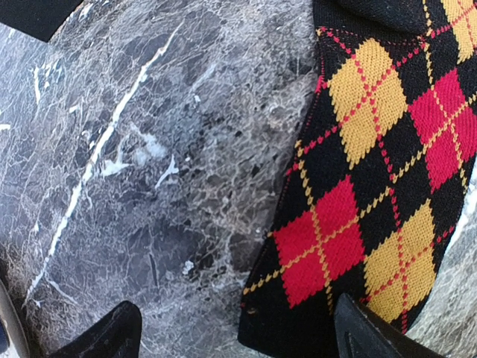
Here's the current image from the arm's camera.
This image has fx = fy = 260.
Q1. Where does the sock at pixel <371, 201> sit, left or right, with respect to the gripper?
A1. right

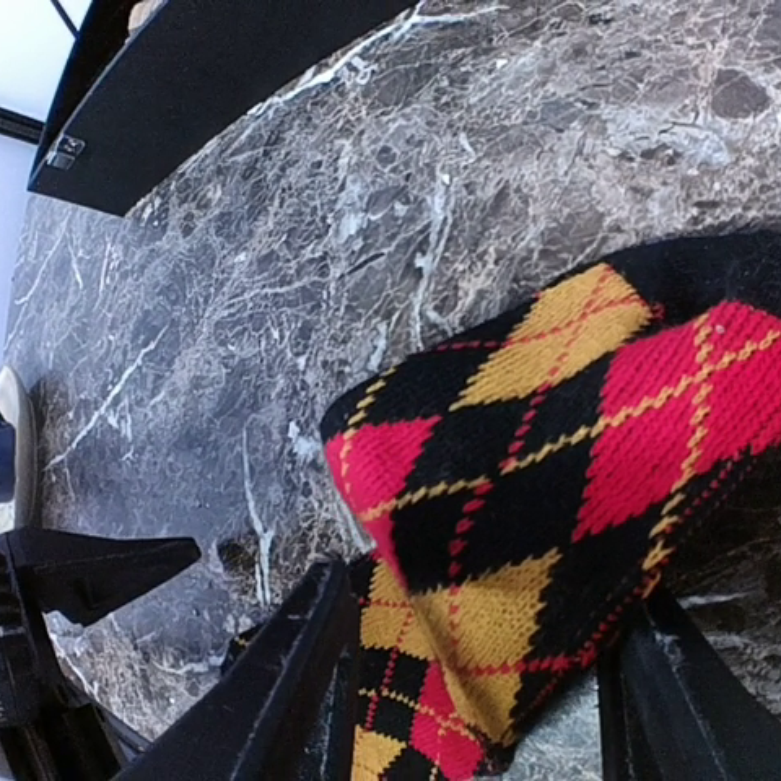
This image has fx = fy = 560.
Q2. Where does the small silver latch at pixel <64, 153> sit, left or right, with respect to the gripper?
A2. left

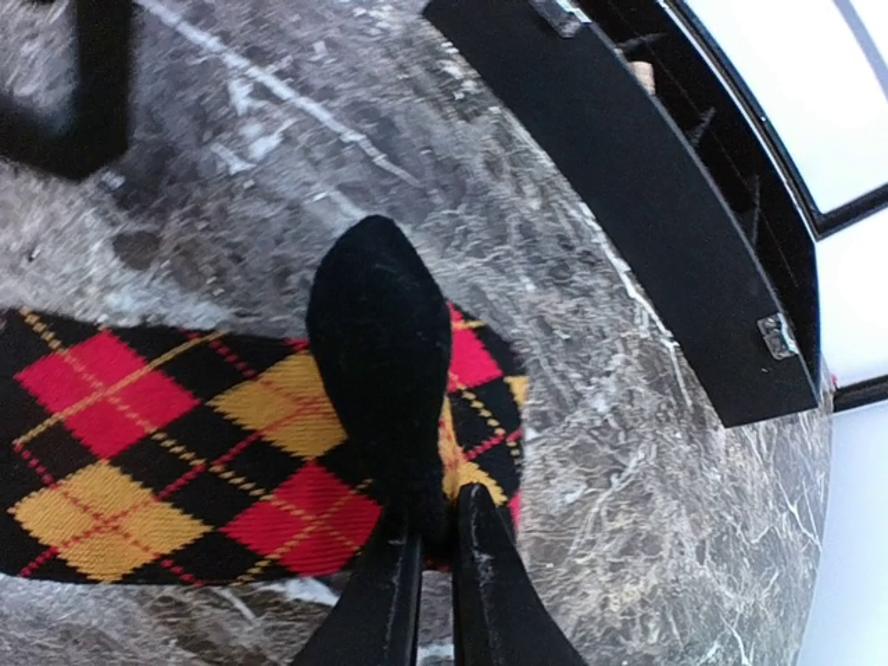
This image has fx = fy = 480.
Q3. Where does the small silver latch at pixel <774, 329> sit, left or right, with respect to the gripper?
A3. right

